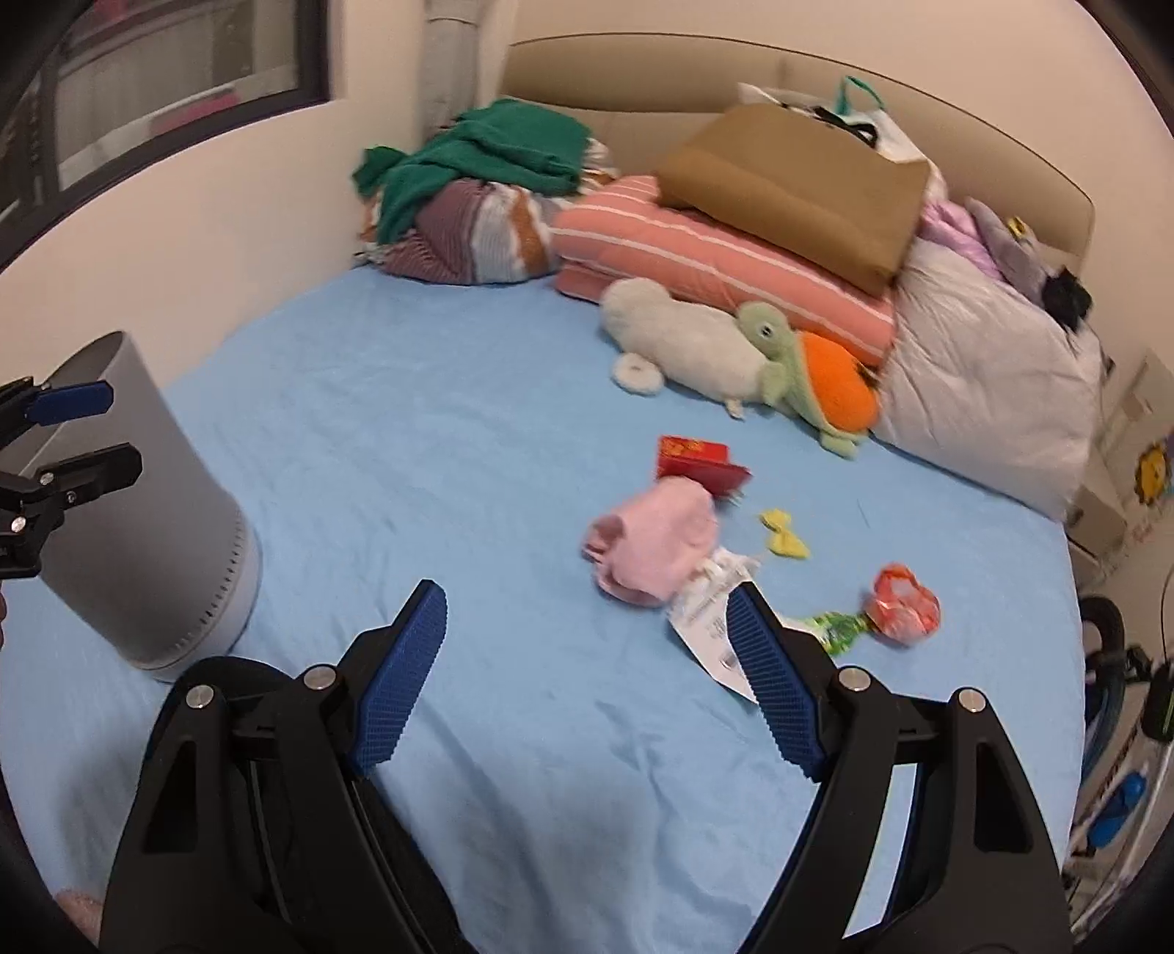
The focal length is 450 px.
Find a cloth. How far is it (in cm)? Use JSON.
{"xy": [646, 548], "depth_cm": 37.0}
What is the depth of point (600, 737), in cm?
31.9
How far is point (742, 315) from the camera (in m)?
0.598
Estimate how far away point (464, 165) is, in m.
0.761
